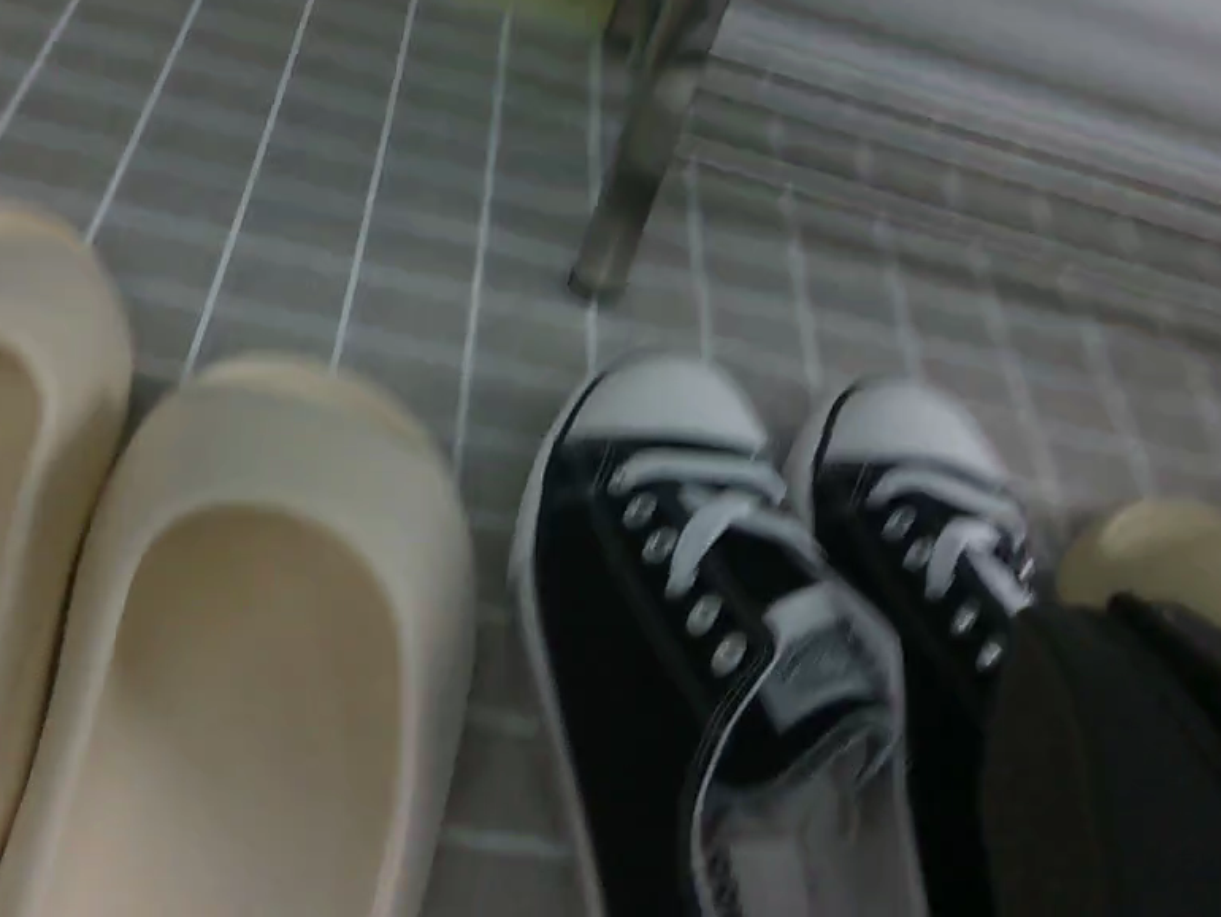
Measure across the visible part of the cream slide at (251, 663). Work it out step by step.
Actual size ~ 10.4 cm
Edges: (69, 619), (461, 715)
Size in pixels = sqrt((461 - 69)**2 + (715 - 619)**2) = 404 px
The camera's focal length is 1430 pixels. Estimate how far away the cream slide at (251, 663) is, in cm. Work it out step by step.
Distance from the camera = focal length * actual size / size in pixels = 1430 * 10.4 / 404 = 36.8 cm
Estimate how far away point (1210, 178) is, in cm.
72.9
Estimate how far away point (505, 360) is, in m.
0.531
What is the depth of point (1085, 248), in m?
0.703
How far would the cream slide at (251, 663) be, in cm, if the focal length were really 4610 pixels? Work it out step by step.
Distance from the camera = focal length * actual size / size in pixels = 4610 * 10.4 / 404 = 118.7 cm
